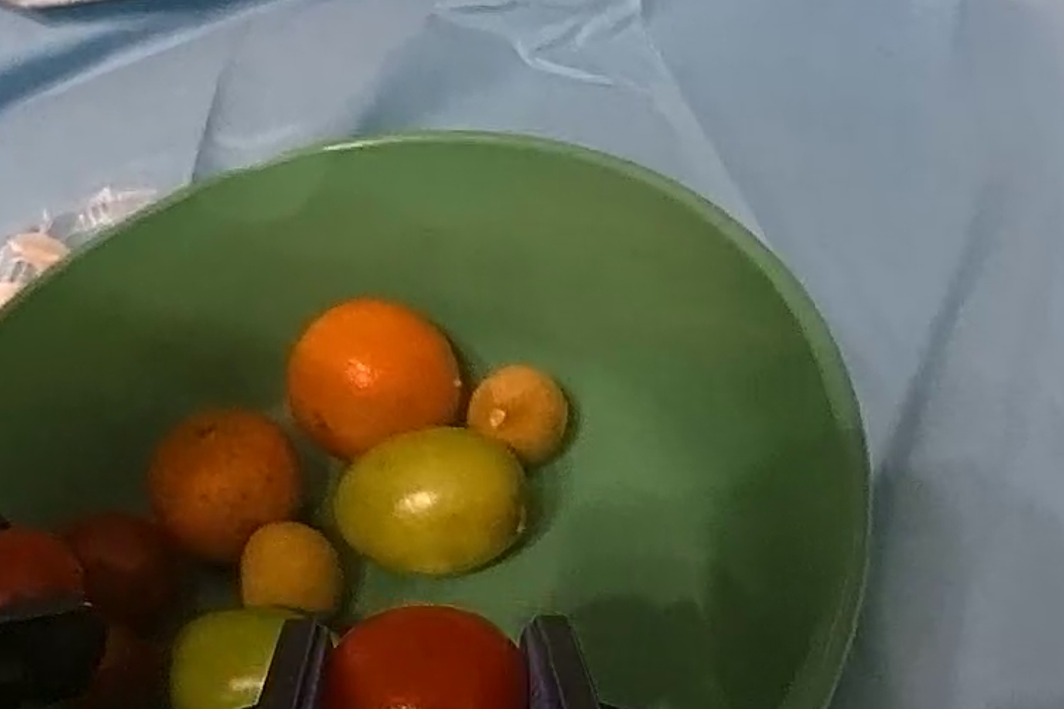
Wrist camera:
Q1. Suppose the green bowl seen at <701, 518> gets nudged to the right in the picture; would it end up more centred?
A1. No

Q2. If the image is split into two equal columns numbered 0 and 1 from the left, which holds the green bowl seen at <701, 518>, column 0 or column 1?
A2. Column 1

